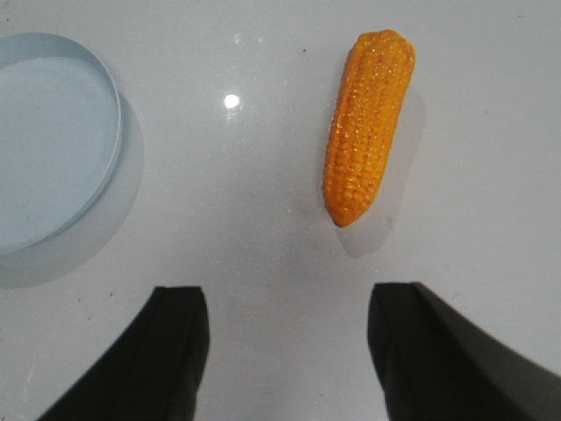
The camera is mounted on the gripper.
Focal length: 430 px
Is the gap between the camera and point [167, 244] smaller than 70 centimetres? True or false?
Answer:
true
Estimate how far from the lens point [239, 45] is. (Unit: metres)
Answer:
Maybe 0.352 metres.
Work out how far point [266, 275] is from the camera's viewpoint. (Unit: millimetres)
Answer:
Depth: 295 millimetres.
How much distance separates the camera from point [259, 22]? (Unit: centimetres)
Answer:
It's about 35.6 centimetres away.
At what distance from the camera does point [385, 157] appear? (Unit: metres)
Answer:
Point [385, 157] sits about 0.278 metres away.
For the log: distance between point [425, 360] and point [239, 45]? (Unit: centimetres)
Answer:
The distance is about 31.6 centimetres.
